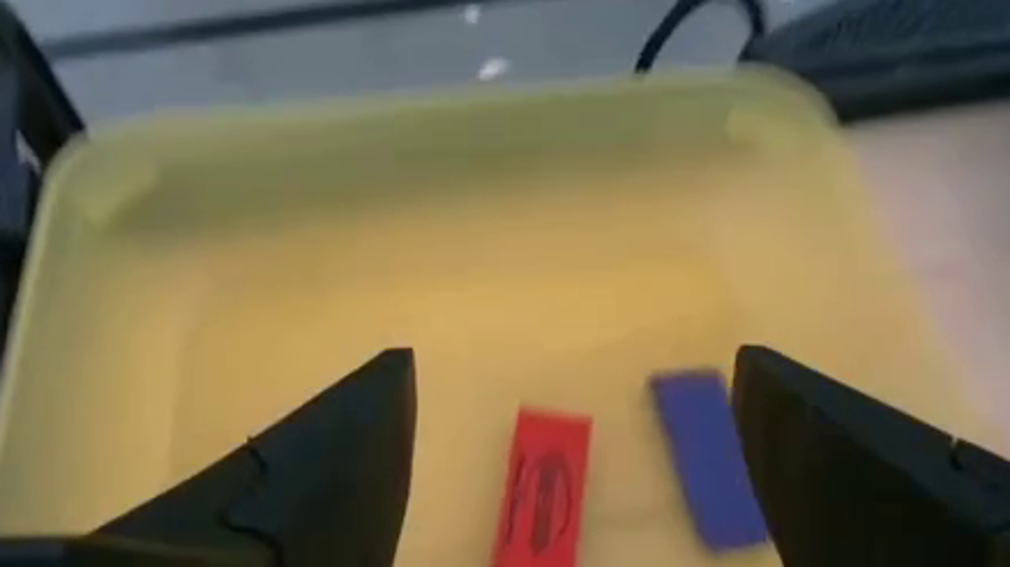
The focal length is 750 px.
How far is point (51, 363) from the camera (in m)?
0.198
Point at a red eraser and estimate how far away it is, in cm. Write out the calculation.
Pixel: (545, 510)
Opposite edges: (502, 507), (580, 519)
Size in pixels = √((580 - 502)² + (519 - 507)²) = 79 px
Actual size ≈ 2.0 cm
Distance from the camera = focal length × actual size / size in pixels = 750 × 2.0 / 79 = 19.0 cm
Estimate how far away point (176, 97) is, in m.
1.407
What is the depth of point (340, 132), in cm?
20.4
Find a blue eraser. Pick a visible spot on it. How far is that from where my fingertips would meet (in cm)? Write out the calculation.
Where the fingertips would meet: pixel (580, 386), depth ≈ 11.0 cm
Blue eraser: pixel (702, 457), depth ≈ 20.2 cm
Forward = object depth - fingertip depth = 20.2 - 11.0 = 9.2 cm
Right of the fingertips ≈ 4.2 cm
Down from the fingertips ≈ 3.6 cm
Straight-line distance = √(forward² + right² + down²) = √(9.2² + 4.2² + 3.6²) = 10.7 cm
